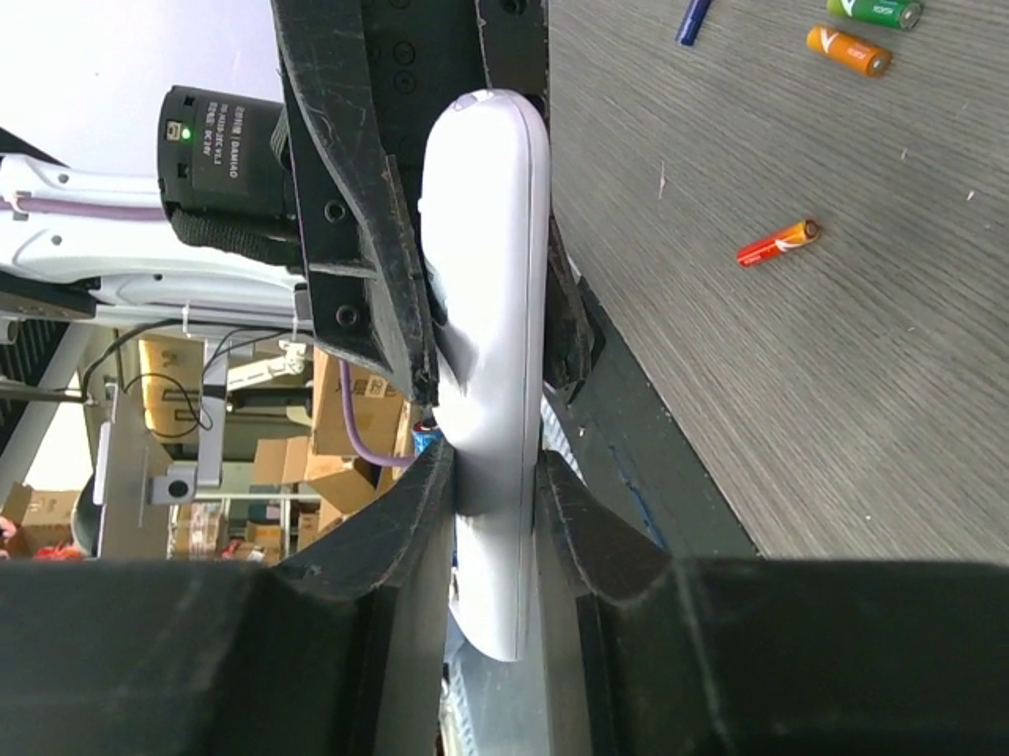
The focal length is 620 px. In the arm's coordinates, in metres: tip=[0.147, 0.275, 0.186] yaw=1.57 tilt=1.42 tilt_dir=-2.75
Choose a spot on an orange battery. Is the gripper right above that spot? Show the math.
Orange battery: at (856, 54)
Going straight down, the gripper lands at: (965, 482)
Error right in the picture ≈ 0.001 m
Error up in the picture ≈ 0.171 m
Picture right, in the arm's axes = (cos(yaw), sin(yaw)) = (cos(1.57), sin(1.57)) = (0.001, 1.000)
Picture up, in the arm's axes = (-sin(yaw), cos(yaw)) = (-1.000, 0.001)
Move = error right × picture right + error up × picture up = 0.001 × (0.001, 1.000) + 0.171 × (-1.000, 0.001) = (-0.171, 0.001) m
Target = tip + move = (0.147, 0.275) + (-0.171, 0.001) = (-0.024, 0.276) m
Length of the move = √((-0.171)² + 0.001²) = 0.171 m
Lined up (within 0.02 m)? 0.171 ≥ 0.02, so no
